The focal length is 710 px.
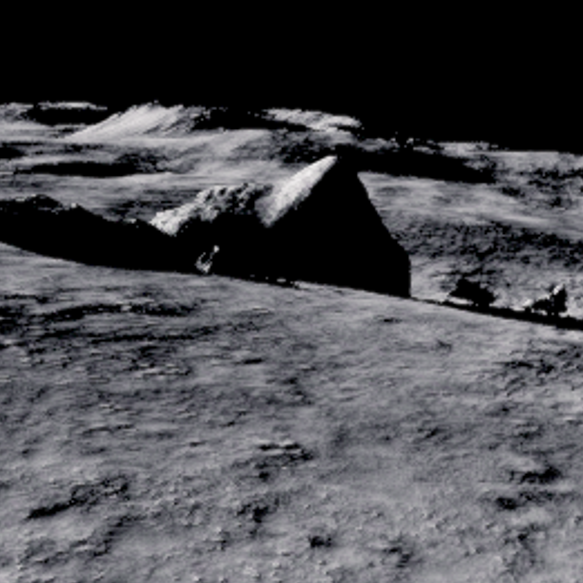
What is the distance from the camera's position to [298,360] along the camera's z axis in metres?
19.0

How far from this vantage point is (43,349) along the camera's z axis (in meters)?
16.5

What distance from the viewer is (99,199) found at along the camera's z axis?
252ft

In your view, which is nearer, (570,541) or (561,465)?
(570,541)

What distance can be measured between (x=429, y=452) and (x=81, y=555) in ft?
25.6

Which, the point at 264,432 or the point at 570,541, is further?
the point at 264,432

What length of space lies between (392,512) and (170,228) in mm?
27512

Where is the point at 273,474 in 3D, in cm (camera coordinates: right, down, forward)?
(-38, 323, 1245)

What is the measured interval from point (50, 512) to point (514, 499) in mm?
8033

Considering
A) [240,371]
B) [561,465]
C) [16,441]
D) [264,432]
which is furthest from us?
[240,371]

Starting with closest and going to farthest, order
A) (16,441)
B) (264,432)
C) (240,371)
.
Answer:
1. (16,441)
2. (264,432)
3. (240,371)

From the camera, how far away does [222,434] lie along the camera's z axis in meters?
13.7

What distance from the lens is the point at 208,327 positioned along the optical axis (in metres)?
20.7

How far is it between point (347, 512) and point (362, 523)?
1.16 ft

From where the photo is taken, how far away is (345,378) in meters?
18.2

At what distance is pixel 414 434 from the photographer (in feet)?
50.6

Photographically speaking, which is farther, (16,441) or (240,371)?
(240,371)

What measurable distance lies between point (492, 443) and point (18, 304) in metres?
12.8

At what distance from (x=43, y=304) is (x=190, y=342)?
4.77 metres

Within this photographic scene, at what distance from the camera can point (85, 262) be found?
91.9 ft

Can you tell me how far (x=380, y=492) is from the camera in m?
12.5

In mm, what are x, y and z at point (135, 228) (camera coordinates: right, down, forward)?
(-7665, -2935, 33921)

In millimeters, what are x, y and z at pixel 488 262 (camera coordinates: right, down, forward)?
(18381, -2426, 76579)
